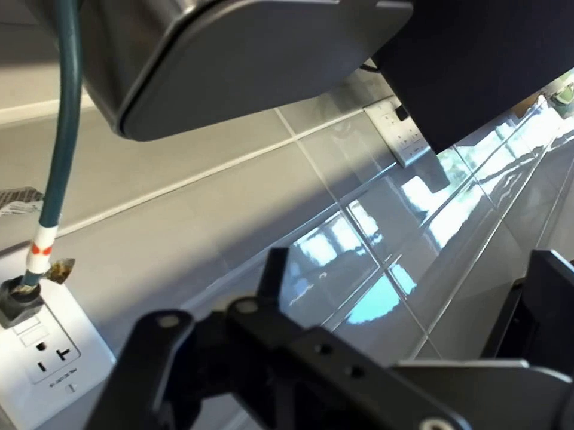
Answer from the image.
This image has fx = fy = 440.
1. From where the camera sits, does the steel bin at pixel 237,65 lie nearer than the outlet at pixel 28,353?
yes
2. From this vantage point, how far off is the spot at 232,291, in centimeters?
42.4 cm
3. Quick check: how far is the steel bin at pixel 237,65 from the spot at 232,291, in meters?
0.240 m
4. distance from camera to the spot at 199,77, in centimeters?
22.6 cm
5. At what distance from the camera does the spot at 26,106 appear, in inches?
15.0 in
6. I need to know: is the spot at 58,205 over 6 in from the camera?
yes
